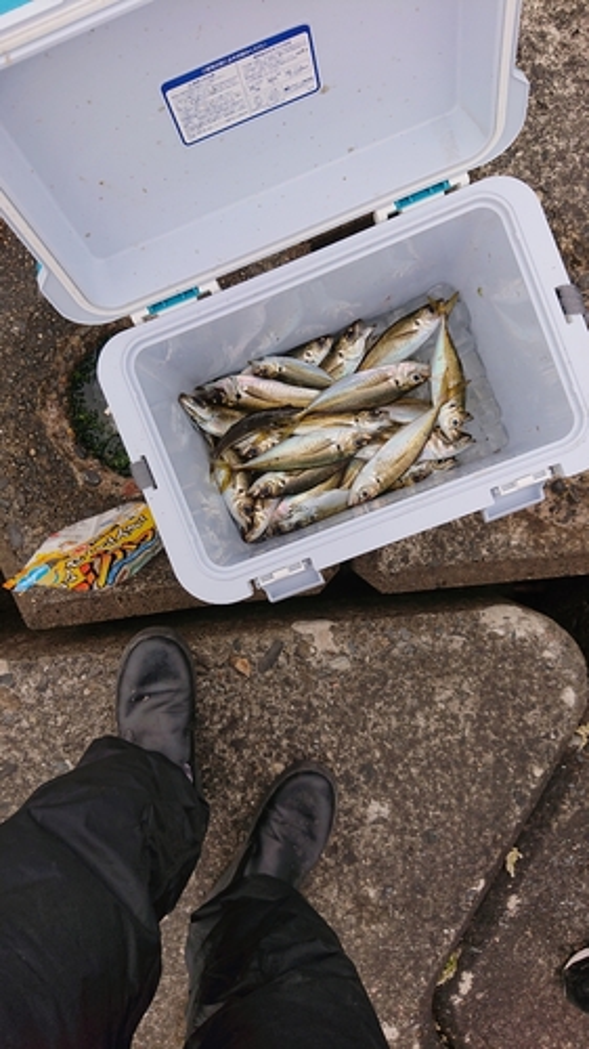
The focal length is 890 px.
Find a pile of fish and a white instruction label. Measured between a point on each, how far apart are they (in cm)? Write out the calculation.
Pile of fish: at (334, 422), depth ≈ 102.9 cm
White instruction label: at (242, 84), depth ≈ 75.4 cm
Difference across the image ≈ 27.0 cm
Depth difference = 102.9 − 75.4 = 27.5 cm
Distance = √(difference across the image² + depth difference²) = √(27.0² + 27.5²) = 38.5 cm
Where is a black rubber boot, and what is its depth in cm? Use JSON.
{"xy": [158, 697], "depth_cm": 108.3}
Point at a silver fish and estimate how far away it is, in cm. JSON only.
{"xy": [311, 450], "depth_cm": 102.4}
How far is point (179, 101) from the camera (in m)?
0.754
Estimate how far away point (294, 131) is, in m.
0.821
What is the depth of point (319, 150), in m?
0.846
